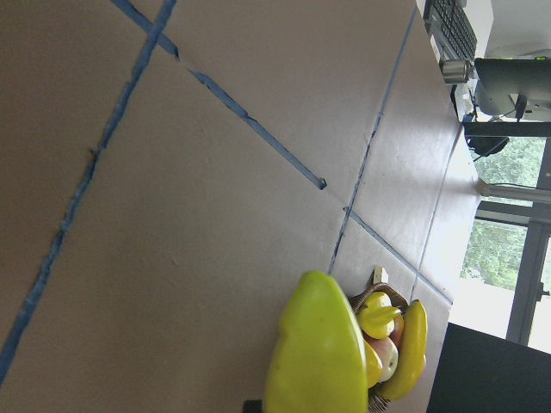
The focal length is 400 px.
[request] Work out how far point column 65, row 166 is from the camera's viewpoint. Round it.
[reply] 28 cm
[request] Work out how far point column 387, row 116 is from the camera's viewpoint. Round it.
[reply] 68 cm
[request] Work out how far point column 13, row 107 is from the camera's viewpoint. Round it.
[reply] 25 cm
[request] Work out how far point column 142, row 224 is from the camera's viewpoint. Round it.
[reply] 34 cm
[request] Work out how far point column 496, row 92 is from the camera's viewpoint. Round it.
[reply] 106 cm
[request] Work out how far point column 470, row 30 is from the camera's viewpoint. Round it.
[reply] 122 cm
